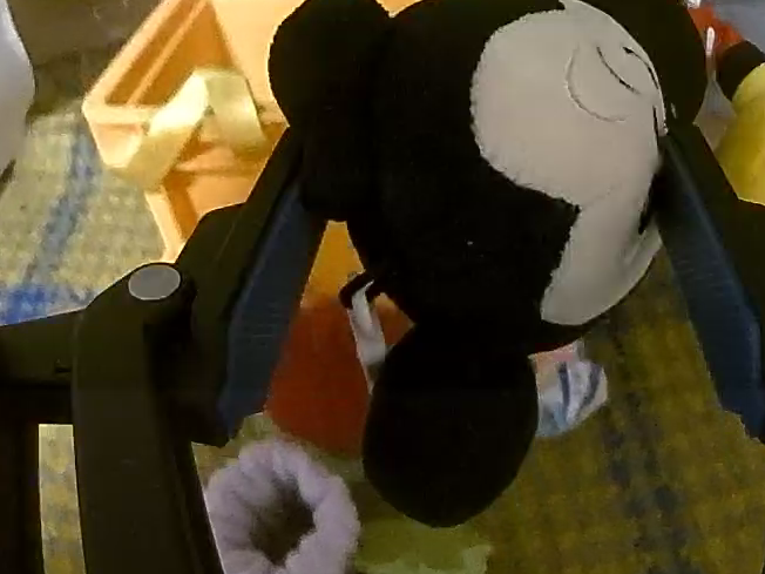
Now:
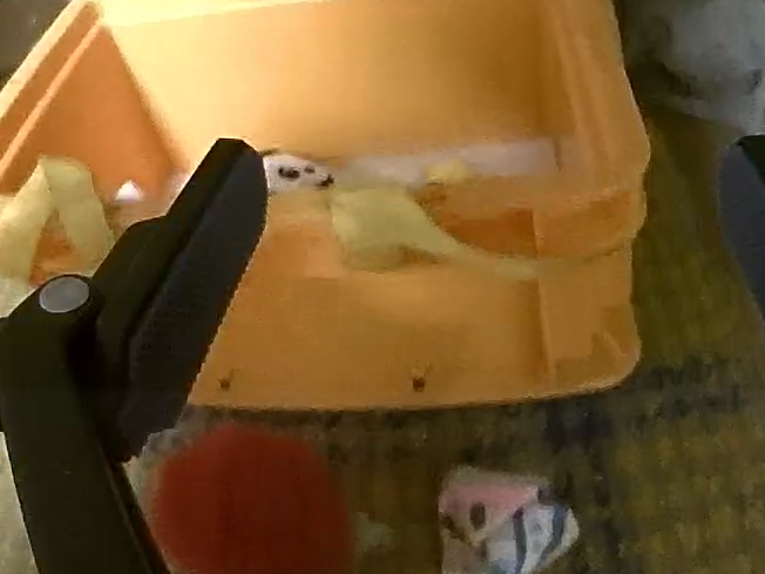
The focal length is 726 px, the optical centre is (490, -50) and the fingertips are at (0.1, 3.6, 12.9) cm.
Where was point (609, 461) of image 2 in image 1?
[631, 348]
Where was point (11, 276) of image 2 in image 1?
[146, 180]
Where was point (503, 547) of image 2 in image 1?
[552, 395]
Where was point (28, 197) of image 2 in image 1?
[180, 104]
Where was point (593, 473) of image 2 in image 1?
[618, 355]
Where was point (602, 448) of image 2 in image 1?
[624, 337]
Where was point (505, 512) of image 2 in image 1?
[553, 364]
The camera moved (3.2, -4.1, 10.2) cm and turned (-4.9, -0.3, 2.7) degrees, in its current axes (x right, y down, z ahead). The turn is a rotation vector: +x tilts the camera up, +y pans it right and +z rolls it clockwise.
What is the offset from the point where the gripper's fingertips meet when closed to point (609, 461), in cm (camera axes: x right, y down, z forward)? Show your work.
Match in image 1: (631, 348)
Lens distortion: too large to triangulate
Depth ≈ 24.7 cm
Right of the camera ≈ 5.0 cm
Down from the camera ≈ 21.6 cm
From the fingertips = (right, down, depth) - fingertips = (5.0, 21.6, 24.7) - (0.1, 3.6, 12.9) = (4.9, 18.0, 11.8) cm
If I closed now, would that point be between the fingertips? no
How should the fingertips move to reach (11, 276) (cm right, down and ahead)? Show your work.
Match in image 1: (146, 180)
Lens distortion: too large to triangulate
Depth ≈ 22.8 cm
Right of the camera ≈ -19.7 cm
Down from the camera ≈ 13.5 cm
From the fingertips = (right, down, depth) - fingertips = (-19.7, 13.5, 22.8) - (0.1, 3.6, 12.9) = (-19.8, 9.9, 9.9) cm
If I closed now, would that point be between the fingertips? no
